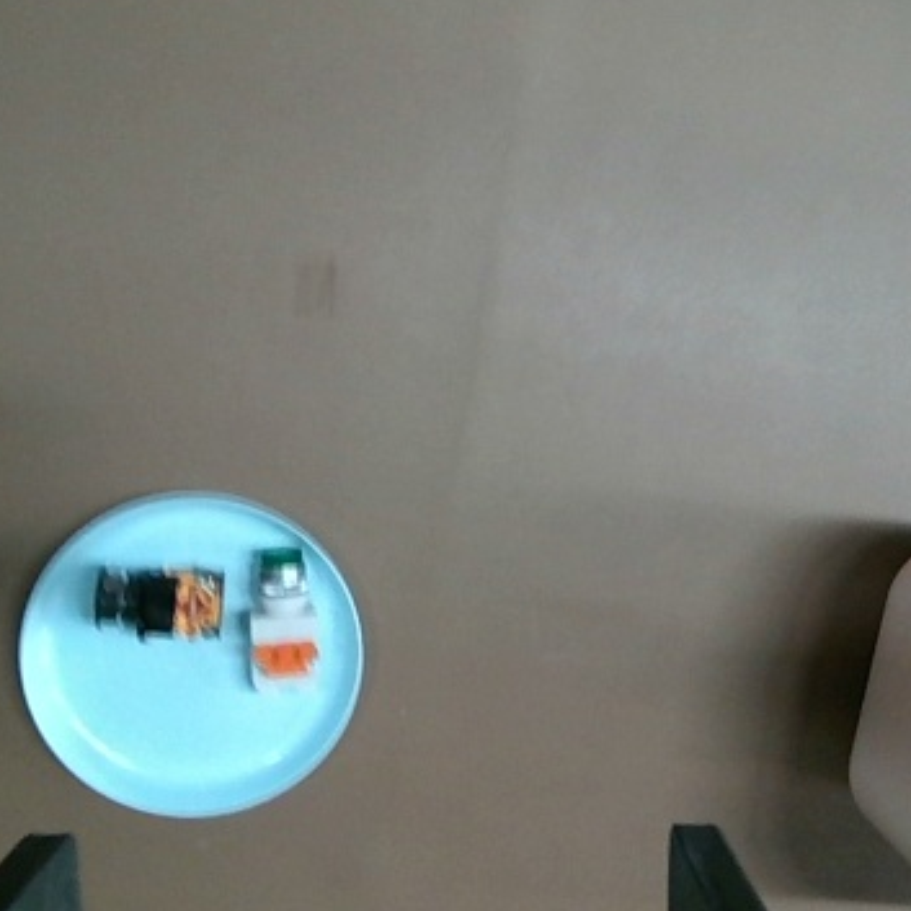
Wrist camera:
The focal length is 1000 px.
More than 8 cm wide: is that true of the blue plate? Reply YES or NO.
YES
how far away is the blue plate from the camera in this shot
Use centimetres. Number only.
56.4
